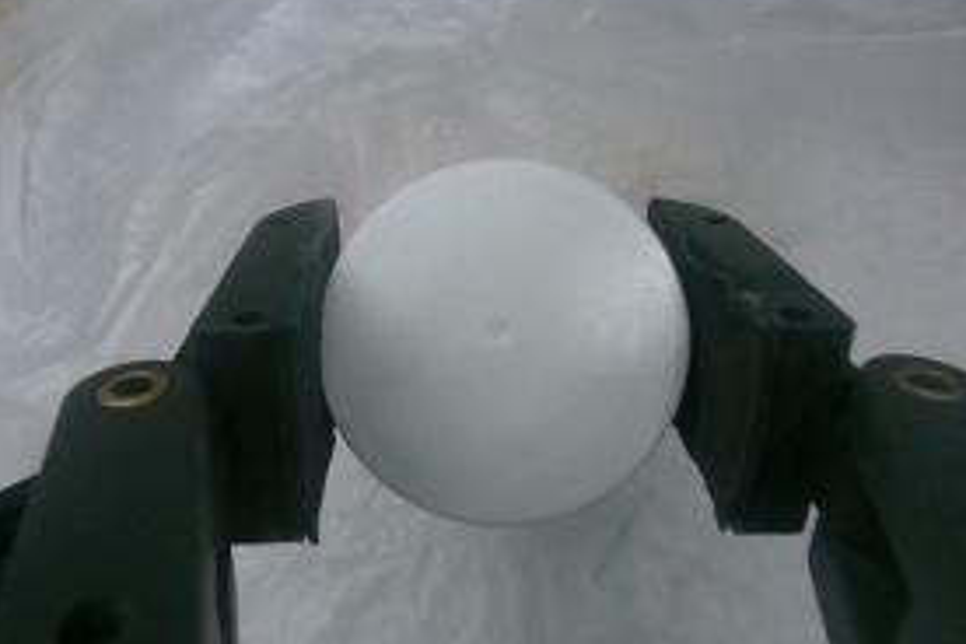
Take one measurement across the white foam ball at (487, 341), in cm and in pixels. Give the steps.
Real size ≈ 4.3 cm
Edge pixels: (323, 341), (687, 341)
Apparent size = 687 - 323 = 364 px
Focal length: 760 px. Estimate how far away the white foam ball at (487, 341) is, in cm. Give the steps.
Distance = focal length · real size / apparent size = 760 · 4.3 / 364 = 9.0 cm
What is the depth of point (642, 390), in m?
0.088
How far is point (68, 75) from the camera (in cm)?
29.1
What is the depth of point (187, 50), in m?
0.282
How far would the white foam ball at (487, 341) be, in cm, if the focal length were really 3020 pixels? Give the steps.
Distance = focal length · real size / apparent size = 3020 · 4.3 / 364 = 35.7 cm
